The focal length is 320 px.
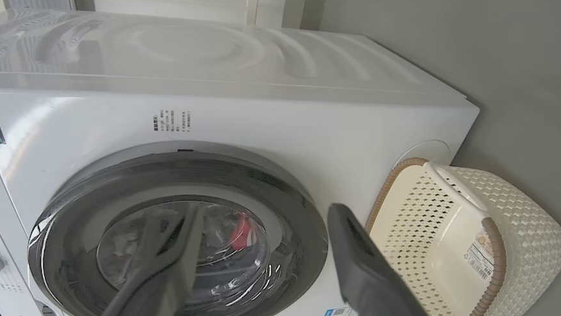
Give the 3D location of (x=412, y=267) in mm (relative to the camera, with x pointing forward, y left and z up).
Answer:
(586, -238, -199)

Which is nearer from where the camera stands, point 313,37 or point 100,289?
point 100,289

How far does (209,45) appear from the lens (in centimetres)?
57.6

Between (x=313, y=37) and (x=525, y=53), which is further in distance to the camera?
(x=313, y=37)

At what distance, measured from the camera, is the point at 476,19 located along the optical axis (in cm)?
49.6

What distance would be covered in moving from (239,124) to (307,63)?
21.6 centimetres

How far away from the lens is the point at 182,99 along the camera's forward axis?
38.2cm

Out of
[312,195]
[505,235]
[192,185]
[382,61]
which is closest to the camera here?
[505,235]

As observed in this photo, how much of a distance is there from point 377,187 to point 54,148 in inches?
18.73

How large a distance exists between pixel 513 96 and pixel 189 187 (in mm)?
454

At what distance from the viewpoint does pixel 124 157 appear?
0.386 meters

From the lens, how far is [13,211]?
412mm

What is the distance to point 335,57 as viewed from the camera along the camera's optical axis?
0.614m

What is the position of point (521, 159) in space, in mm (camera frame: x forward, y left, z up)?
(436, -319, -2)

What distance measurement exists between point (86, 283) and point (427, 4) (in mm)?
784

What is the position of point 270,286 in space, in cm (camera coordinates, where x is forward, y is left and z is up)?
(59.4, 2.0, -24.2)

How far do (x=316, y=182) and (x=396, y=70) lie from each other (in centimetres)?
26.6

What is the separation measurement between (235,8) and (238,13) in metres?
0.021

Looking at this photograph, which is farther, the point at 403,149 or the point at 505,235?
the point at 403,149

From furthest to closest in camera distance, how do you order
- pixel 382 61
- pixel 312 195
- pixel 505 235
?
pixel 382 61, pixel 312 195, pixel 505 235

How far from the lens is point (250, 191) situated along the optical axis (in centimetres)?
43.6

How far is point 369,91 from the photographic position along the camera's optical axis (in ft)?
1.542

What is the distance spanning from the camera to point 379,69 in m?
0.577
